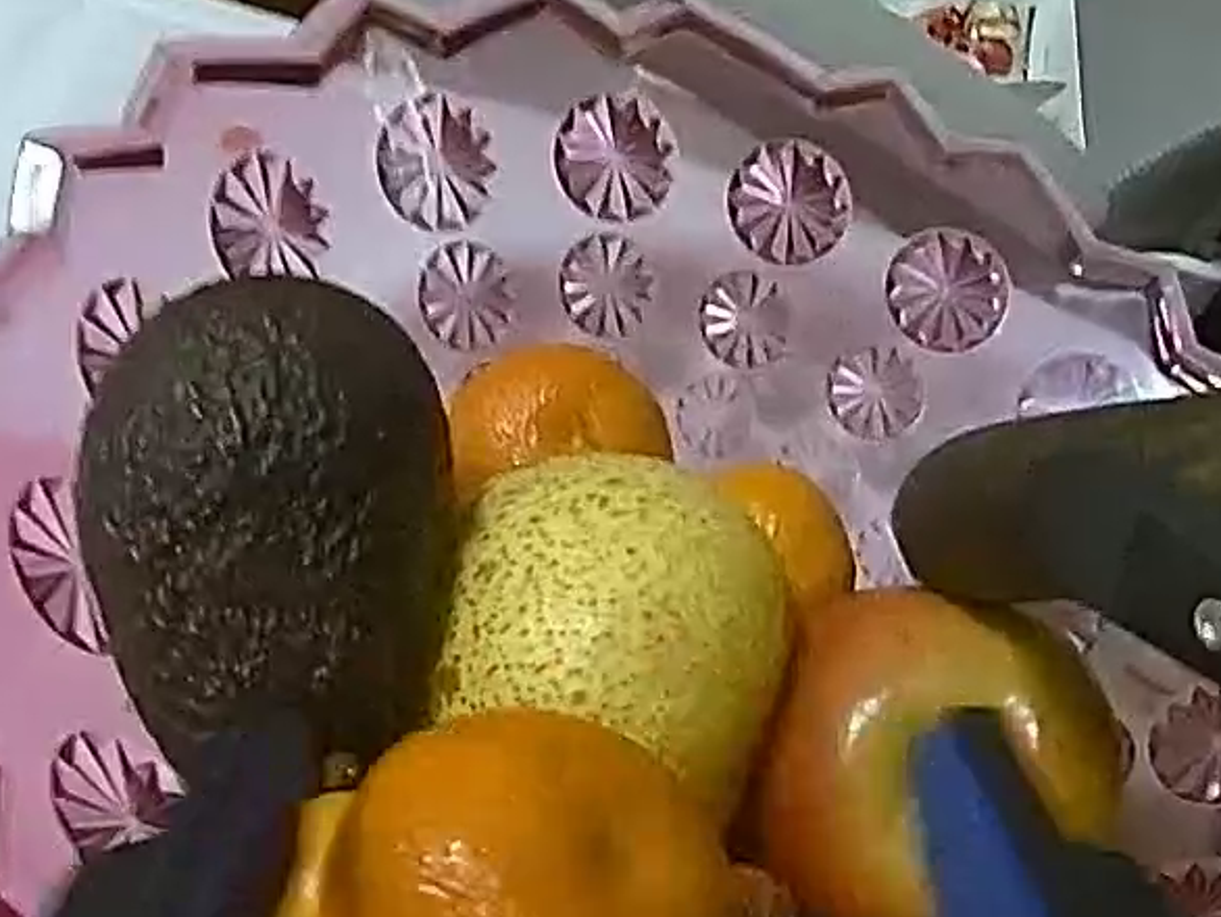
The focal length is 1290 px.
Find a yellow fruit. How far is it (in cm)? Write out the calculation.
Pixel: (619, 592)
Opposite edges: (459, 560), (782, 677)
Apparent size = √((782 - 459)² + (677 - 560)²) = 344 px
Actual size ≈ 5.2 cm
Depth = focal length · actual size / apparent size = 1290 · 5.2 / 344 = 19.5 cm
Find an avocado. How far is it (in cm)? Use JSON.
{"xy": [271, 515], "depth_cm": 16.4}
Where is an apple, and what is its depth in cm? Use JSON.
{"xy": [886, 667], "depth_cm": 19.9}
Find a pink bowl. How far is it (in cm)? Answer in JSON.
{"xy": [828, 282], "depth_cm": 30.0}
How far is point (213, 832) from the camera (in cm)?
9.6
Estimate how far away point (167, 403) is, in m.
0.167
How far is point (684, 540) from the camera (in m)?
0.190
